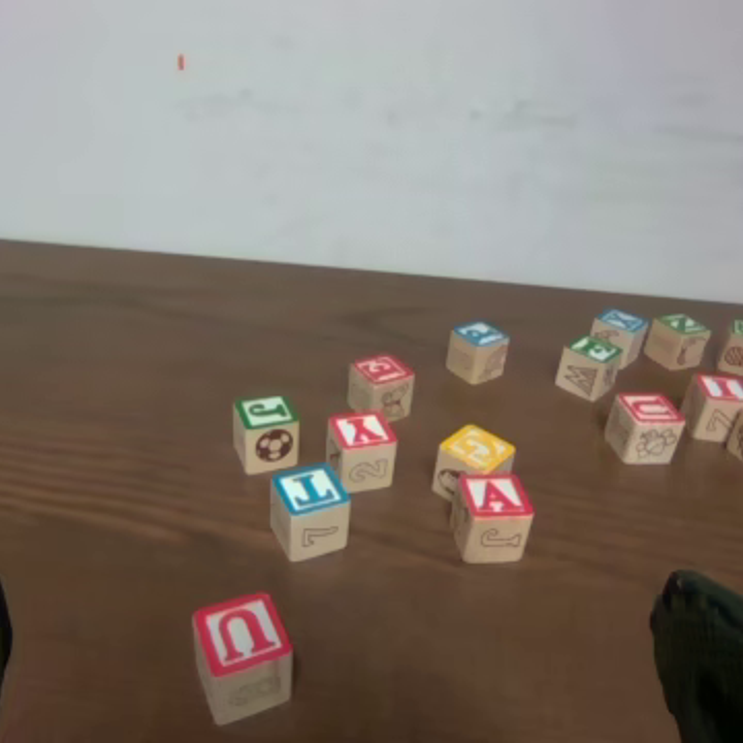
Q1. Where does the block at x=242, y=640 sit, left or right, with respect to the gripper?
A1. Pretty sure it's left.

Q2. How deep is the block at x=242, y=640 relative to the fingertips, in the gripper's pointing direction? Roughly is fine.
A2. About 4 inches.

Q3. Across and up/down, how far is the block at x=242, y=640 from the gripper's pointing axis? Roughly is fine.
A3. It's 1 inch to the left and 5 inches down.

